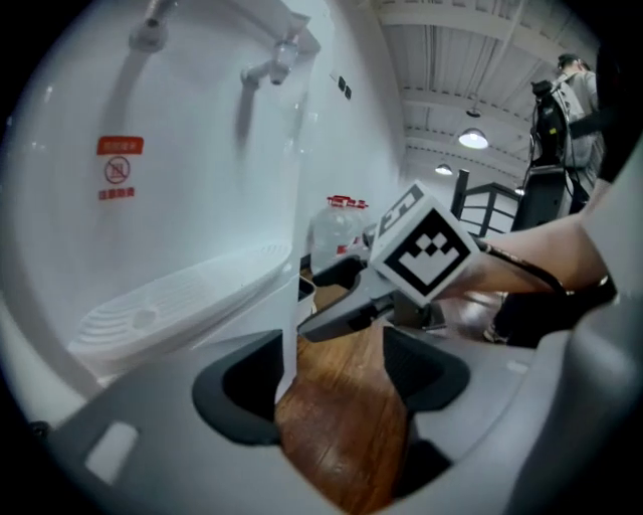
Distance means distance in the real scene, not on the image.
Point 409,234 is how far from point 340,146? -> Looks like 118 centimetres.
From where this photo was taken, how far away is point 340,146? -> It's about 97 centimetres away.
Which is the far one, point 219,199 or point 409,234? -> Point 219,199, I'd say.
Quick one: how much further out is point 324,378 than point 396,286? -> 28 centimetres.
